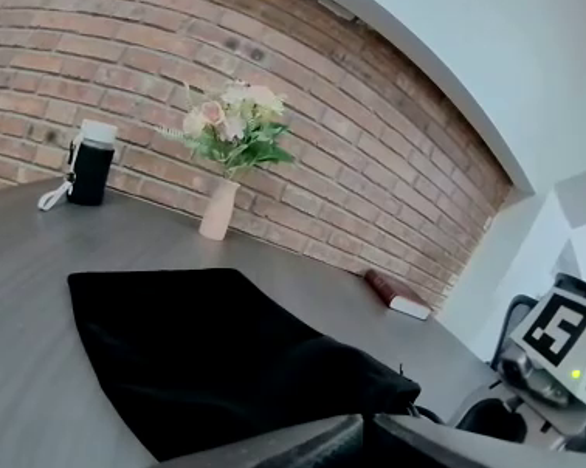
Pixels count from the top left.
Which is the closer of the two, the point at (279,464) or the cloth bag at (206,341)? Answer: point at (279,464)
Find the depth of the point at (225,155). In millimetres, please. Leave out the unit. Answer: 458
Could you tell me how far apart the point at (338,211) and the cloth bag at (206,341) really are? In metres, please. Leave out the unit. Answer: 0.570
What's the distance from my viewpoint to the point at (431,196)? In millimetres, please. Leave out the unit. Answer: 750
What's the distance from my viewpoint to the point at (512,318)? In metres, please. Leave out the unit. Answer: 0.625
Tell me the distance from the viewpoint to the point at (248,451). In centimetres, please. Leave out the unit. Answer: 5.8
